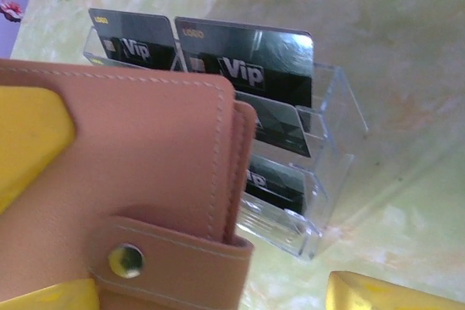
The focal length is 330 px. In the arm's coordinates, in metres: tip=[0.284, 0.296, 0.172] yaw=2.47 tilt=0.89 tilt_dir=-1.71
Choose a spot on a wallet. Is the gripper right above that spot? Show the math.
Wallet: at (132, 211)
Where the gripper would land: (211, 290)
Gap right in the picture: about -0.010 m
Gap up in the picture: about 0.021 m
Picture right, in the arm's axes = (cos(yaw), sin(yaw)) = (cos(2.47), sin(2.47)) = (-0.783, 0.622)
Picture up, in the arm's axes = (-sin(yaw), cos(yaw)) = (-0.622, -0.783)
Move = gap right * picture right + gap up * picture up = -0.010 * (-0.783, 0.622) + 0.021 * (-0.622, -0.783) = (-0.005, -0.023) m
Goal = tip + move = (0.284, 0.296) + (-0.005, -0.023) = (0.279, 0.273) m
Length of the move = sqrt((-0.005)^2 + (-0.023)^2) = 0.024 m
Lined up (within 0.02 m)? 0.024 >= 0.02, so no
